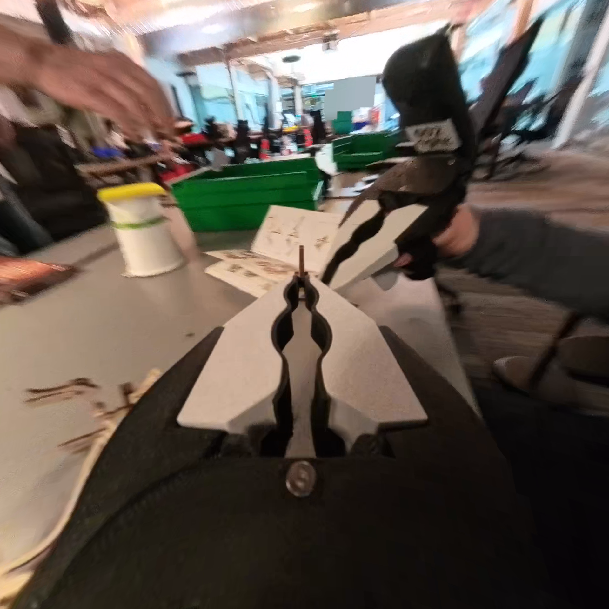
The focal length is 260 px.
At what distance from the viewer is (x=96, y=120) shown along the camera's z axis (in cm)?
460.4

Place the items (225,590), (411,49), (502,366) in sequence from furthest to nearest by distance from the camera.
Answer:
(502,366) > (411,49) > (225,590)

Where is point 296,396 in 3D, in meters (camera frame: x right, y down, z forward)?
(-0.006, 0.073, 0.202)

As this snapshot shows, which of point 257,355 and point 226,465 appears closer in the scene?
point 226,465

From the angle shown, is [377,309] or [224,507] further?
[377,309]

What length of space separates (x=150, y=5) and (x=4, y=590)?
299.26 inches

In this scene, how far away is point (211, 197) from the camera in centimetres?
50.8

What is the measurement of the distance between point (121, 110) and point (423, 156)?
0.313m

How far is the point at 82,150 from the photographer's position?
3.985m

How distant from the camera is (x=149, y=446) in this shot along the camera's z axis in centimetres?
5.9

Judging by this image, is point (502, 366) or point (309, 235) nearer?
point (309, 235)

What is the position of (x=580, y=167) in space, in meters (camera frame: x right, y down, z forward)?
(3.852, -1.901, 3.558)

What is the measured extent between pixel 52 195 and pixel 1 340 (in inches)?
79.24

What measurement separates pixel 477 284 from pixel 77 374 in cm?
178.9

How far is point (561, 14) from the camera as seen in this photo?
4.243m

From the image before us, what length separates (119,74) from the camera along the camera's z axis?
0.258 m

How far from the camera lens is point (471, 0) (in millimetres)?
4455

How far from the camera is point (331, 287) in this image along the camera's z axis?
20.2 centimetres

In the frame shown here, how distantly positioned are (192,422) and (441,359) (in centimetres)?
21.4

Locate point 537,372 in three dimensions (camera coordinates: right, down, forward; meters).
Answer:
(0.805, 0.236, 0.882)

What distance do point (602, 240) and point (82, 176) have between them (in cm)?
252.3

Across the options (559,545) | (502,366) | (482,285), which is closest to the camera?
(559,545)

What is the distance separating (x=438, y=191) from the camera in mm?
197
